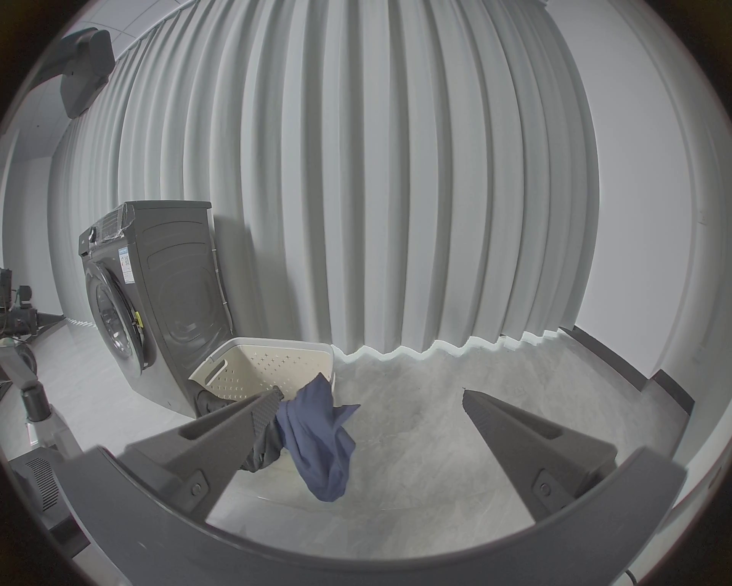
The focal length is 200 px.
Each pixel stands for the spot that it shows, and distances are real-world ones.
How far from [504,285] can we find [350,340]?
89.2cm

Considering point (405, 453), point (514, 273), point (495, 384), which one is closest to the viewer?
point (405, 453)

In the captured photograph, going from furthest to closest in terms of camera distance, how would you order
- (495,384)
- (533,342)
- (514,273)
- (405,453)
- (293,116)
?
(533,342) → (514,273) → (495,384) → (293,116) → (405,453)

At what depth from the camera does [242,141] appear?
2.420ft

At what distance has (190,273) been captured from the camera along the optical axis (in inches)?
23.79

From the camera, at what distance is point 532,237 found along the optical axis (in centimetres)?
86.8

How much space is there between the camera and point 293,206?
0.830 m

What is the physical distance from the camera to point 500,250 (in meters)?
0.909

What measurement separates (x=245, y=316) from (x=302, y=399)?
0.840 meters

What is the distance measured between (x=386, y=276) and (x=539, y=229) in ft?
2.941

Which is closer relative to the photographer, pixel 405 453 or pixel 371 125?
pixel 405 453

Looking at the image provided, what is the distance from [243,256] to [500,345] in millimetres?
1570

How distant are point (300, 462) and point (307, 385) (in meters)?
0.160

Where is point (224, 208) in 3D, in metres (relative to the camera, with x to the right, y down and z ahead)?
(-0.691, -0.411, 0.796)

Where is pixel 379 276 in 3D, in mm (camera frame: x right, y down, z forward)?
(64, -81, 935)

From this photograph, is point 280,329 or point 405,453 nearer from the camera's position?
point 405,453

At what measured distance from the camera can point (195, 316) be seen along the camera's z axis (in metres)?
0.625

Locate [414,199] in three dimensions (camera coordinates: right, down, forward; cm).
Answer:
(22.4, -43.0, 84.8)

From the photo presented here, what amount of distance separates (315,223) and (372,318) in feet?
1.804

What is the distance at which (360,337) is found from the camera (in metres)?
1.073

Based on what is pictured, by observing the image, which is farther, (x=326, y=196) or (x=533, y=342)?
(x=533, y=342)

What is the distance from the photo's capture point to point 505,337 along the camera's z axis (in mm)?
1107

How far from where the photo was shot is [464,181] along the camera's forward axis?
0.810 meters
